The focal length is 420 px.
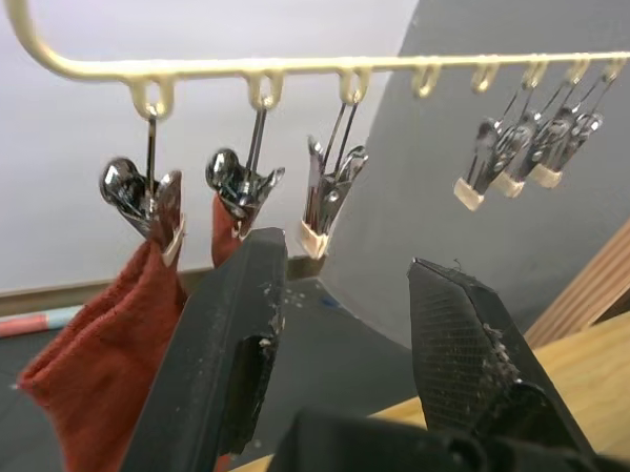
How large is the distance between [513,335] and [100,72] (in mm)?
121

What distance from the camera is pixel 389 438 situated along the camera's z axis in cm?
4.9

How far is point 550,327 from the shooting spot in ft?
1.664

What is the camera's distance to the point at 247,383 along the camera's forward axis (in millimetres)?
68

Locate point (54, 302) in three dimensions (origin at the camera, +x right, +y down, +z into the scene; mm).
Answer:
(-473, 120, 750)

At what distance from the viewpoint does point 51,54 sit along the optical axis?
104 mm

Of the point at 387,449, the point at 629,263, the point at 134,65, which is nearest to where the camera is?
the point at 387,449

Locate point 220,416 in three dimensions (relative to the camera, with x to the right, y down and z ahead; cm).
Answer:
(-1.3, 2.5, 5.8)

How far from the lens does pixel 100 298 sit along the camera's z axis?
0.537 feet

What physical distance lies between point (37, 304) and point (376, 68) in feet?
2.624

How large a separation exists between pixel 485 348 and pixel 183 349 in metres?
0.048

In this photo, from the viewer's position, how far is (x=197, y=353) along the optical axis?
0.062 m

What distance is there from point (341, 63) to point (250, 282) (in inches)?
4.17

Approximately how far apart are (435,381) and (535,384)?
0.075 feet

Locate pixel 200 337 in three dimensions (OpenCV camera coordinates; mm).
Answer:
(-18, 16, 64)

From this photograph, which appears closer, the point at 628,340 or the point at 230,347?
the point at 230,347

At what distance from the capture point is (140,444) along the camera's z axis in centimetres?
5.4

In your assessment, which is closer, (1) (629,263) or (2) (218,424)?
(2) (218,424)

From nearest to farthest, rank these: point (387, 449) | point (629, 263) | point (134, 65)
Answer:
point (387, 449)
point (134, 65)
point (629, 263)

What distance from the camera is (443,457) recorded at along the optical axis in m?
0.052

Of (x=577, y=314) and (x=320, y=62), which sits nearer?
(x=320, y=62)

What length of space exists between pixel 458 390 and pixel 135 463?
0.052 meters

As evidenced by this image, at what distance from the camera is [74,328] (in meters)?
0.160
